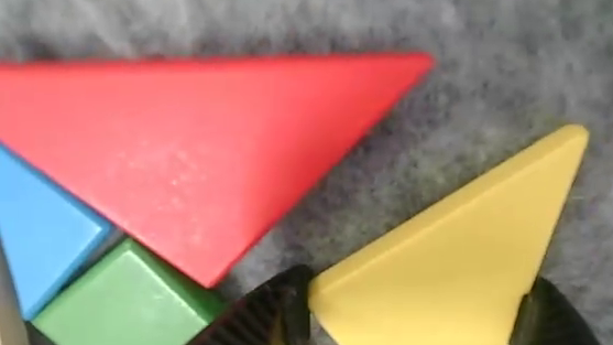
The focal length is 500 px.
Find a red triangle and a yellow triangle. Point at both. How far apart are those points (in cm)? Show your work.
Red triangle: at (192, 152), depth ≈ 9.7 cm
Yellow triangle: at (419, 306), depth ≈ 10.9 cm
Difference across the image ≈ 5.6 cm
Depth difference = 10.9 − 9.7 = 1.2 cm
Straight-line distance = √(difference across the image² + depth difference²) = √(5.6² + 1.2²) = 5.7 cm
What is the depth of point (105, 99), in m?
0.094
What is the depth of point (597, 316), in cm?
12.0
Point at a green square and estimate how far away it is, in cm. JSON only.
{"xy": [133, 311], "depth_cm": 11.4}
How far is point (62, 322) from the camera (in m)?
0.116
